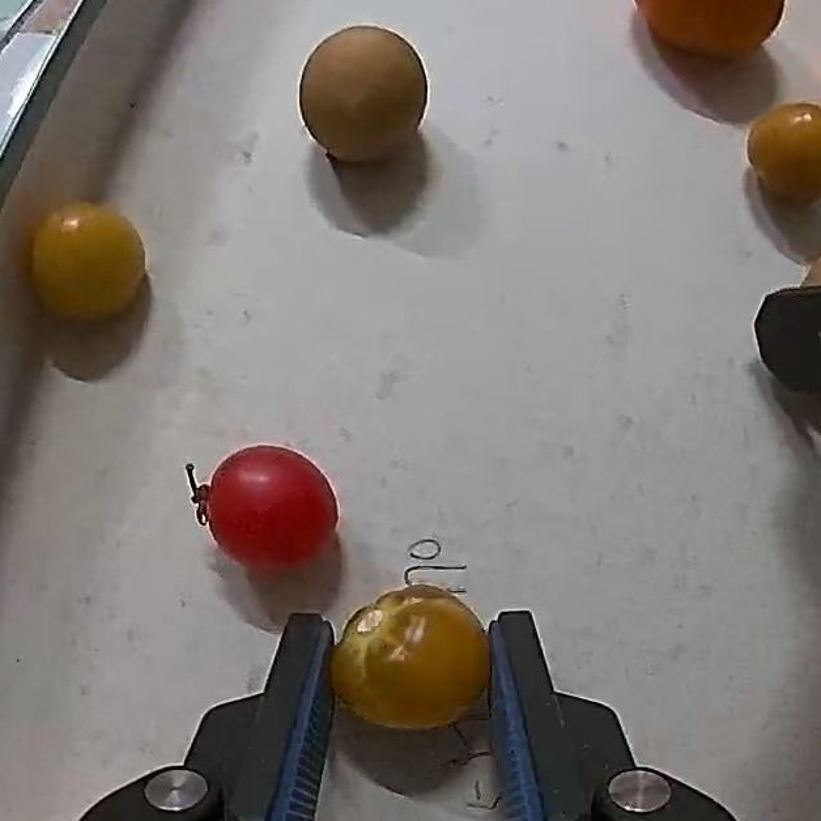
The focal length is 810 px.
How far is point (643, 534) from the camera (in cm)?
13.6
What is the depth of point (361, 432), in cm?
14.0
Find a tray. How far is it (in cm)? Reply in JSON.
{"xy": [502, 330], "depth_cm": 14.6}
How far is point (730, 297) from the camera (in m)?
0.150
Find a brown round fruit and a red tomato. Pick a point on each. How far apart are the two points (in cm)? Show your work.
Brown round fruit: pixel (364, 81), depth: about 13.6 cm
Red tomato: pixel (269, 506), depth: about 12.0 cm
Difference across the image: about 7.5 cm
Depth difference = 13.6 - 12.0 = 1.6 cm
Distance = sqrt(difference across the image^2 + depth difference^2) = sqrt(7.5^2 + 1.6^2) = 7.7 cm
